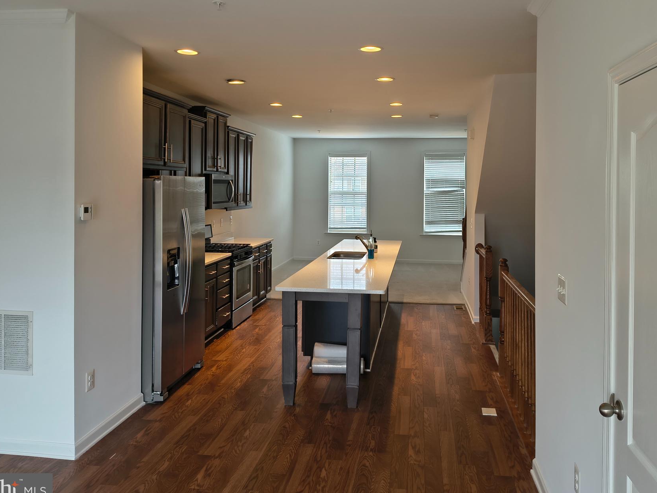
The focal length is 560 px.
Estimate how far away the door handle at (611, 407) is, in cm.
198.4
